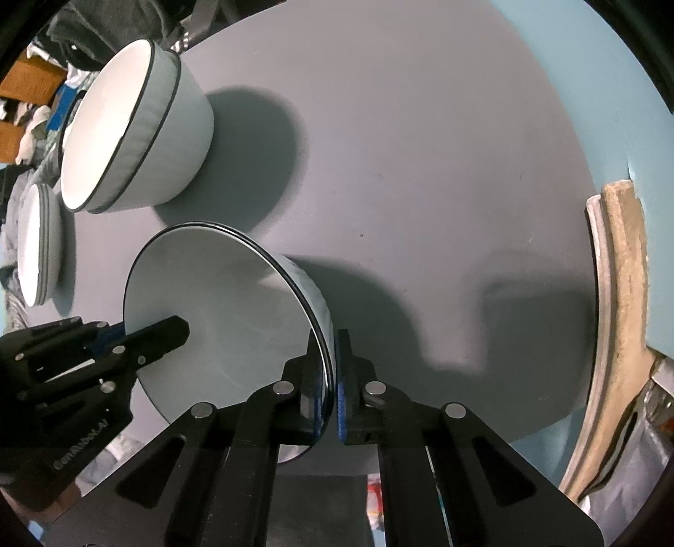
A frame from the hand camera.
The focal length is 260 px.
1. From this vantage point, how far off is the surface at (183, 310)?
14.0 centimetres
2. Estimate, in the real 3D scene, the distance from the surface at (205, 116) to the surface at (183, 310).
12.3 centimetres
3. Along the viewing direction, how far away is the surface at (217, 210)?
16.7 centimetres
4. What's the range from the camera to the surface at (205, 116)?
13.0 centimetres
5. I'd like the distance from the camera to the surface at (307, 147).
15.0 centimetres
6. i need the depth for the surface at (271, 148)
15.5 centimetres
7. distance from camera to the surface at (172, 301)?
13.4 centimetres
